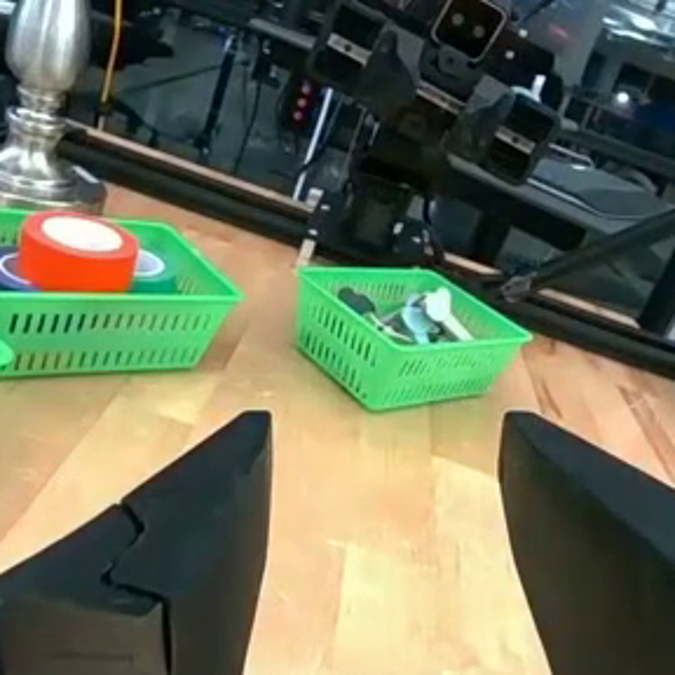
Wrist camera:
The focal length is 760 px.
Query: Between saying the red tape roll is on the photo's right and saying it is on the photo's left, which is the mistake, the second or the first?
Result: The first
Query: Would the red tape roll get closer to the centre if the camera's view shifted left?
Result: Yes
